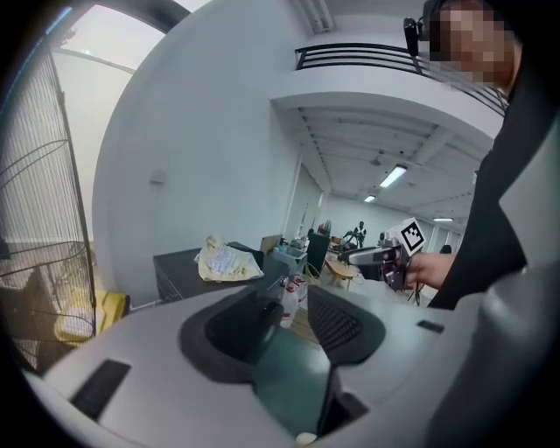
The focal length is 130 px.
Euclidean the spot at pixel (301, 108)–the spot at pixel (287, 136) (meters)	0.48
depth reading for the machine at (189, 267) (meters)	0.53
